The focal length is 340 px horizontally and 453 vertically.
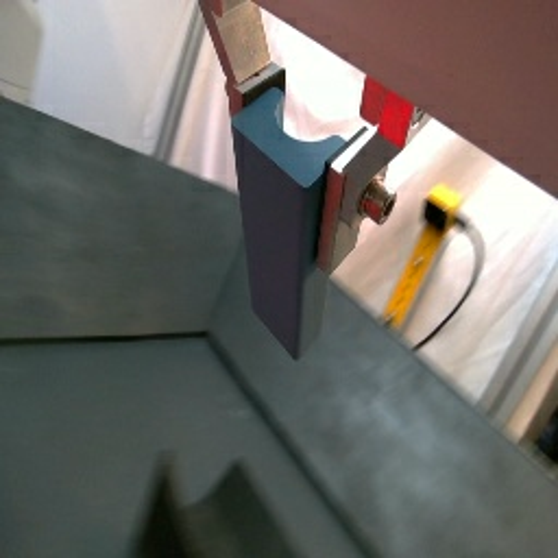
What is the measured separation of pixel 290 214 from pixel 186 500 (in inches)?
11.17

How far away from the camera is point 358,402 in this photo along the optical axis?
46.6 cm

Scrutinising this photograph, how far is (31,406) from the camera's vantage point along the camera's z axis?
31.7 cm

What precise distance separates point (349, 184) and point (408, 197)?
0.559m

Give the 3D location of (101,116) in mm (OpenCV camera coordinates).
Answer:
(-474, -343, 938)

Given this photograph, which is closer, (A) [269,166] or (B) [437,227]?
(A) [269,166]

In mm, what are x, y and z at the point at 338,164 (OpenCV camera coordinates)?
(21, -28, 109)

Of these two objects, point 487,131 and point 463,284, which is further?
point 463,284

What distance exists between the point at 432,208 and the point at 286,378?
293 millimetres

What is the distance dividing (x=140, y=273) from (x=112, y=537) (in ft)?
0.886

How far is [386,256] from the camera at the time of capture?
0.629 m

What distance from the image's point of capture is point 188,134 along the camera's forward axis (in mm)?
975

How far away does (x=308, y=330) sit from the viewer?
0.171 m

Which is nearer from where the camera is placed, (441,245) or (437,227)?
(437,227)

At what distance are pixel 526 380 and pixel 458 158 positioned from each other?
0.283 meters

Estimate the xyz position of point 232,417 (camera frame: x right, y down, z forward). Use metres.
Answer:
(-0.053, 0.134, 0.449)

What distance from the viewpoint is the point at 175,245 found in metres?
0.530

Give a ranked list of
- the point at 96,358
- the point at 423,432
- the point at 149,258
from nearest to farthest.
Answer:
the point at 96,358 < the point at 423,432 < the point at 149,258

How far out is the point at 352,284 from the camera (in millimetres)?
659

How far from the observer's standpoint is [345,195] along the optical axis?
0.110 m

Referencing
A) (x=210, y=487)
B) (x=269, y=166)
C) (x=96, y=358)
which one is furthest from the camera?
(x=96, y=358)

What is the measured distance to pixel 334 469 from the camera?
1.402ft

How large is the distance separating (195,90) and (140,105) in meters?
0.170
